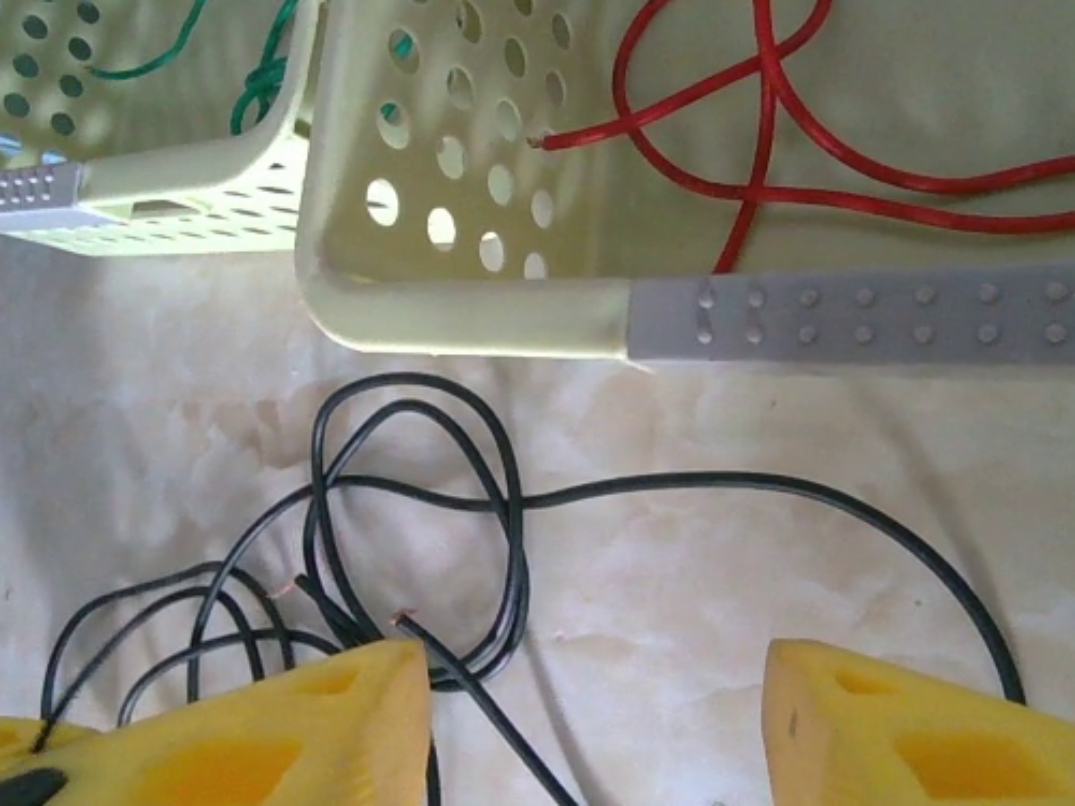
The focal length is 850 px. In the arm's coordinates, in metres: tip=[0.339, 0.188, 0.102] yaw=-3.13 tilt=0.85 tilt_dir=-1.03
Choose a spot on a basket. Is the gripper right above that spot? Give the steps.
Basket: pixel (461, 299)
Where the gripper would land: (818, 637)
Offset right in the picture ≈ -0.025 m
Offset up in the picture ≈ 0.050 m
Picture right, in the arm's axes = (cos(yaw), sin(yaw)) = (cos(-3.13), sin(-3.13)) = (-1.000, -0.012)
Picture up, in the arm's axes = (-sin(yaw), cos(yaw)) = (0.012, -1.000)
Move = offset right · picture right + offset up · picture up = -0.025 · (-1.000, -0.012) + 0.050 · (0.012, -1.000) = (0.026, -0.050) m
Goal = tip + move = (0.339, 0.188) + (0.026, -0.050) = (0.365, 0.138) m
Distance to move = √(0.026² + (-0.050)²) = 0.056 m
Lined up (within 0.02 m)? 0.056 ≥ 0.02, so no
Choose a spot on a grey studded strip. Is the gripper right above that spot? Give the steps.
Grey studded strip: pixel (957, 319)
Where the gripper would land: (818, 637)
Offset right in the picture ≈ 0.040 m
Offset up in the picture ≈ 0.038 m
Picture right, in the arm's axes = (cos(yaw), sin(yaw)) = (cos(-3.13), sin(-3.13)) = (-1.000, -0.012)
Picture up, in the arm's axes = (-sin(yaw), cos(yaw)) = (0.012, -1.000)
Move = offset right · picture right + offset up · picture up = 0.040 · (-1.000, -0.012) + 0.038 · (0.012, -1.000) = (-0.040, -0.038) m
Goal = tip + move = (0.339, 0.188) + (-0.040, -0.038) = (0.299, 0.150) m
Distance to move = √((-0.040)² + (-0.038)²) = 0.055 m
Lined up (within 0.02 m)? 0.055 ≥ 0.02, so no
